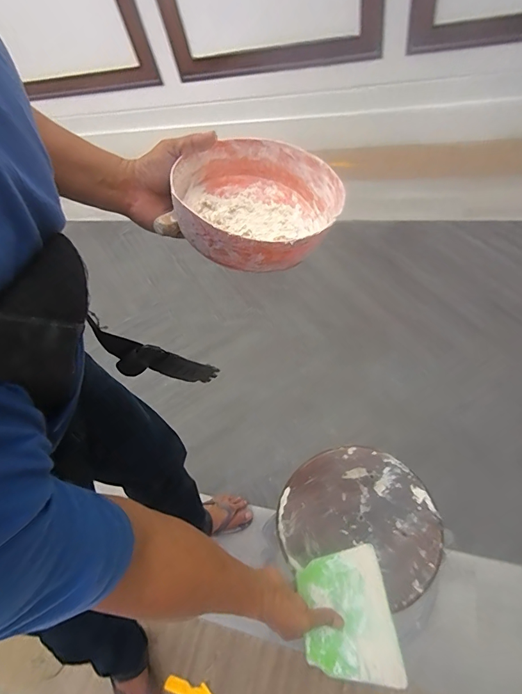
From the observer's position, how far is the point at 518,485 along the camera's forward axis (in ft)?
3.467

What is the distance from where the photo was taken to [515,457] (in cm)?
109.5

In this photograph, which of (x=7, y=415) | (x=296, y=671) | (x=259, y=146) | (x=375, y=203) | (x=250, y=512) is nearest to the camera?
(x=7, y=415)

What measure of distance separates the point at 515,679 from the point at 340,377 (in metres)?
0.830

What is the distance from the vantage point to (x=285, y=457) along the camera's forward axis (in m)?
1.224

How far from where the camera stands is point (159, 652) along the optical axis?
98.0 centimetres

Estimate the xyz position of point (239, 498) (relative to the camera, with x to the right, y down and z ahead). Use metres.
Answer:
(-0.064, 0.448, 1.155)

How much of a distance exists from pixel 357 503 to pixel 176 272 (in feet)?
4.499

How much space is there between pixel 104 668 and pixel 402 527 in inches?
30.11

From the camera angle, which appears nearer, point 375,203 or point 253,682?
point 253,682

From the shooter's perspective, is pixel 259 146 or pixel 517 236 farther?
pixel 517 236

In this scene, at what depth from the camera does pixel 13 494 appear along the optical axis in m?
0.203

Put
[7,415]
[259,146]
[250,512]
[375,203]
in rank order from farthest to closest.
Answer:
[375,203]
[250,512]
[259,146]
[7,415]

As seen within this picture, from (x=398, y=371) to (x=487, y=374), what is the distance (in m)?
0.262

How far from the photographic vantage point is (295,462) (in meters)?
1.209

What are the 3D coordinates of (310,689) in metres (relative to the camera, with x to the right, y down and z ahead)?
(0.114, 0.782, 0.889)

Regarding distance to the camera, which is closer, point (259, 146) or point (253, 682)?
point (259, 146)

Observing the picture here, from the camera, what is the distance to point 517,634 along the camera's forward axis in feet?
2.892

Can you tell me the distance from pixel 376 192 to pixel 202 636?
72.18 inches

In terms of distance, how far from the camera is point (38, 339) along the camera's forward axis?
23.9cm

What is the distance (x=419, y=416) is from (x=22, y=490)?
46.74 inches

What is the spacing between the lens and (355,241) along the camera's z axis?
165.5 centimetres

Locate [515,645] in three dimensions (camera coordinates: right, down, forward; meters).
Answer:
(0.562, 0.662, 0.873)
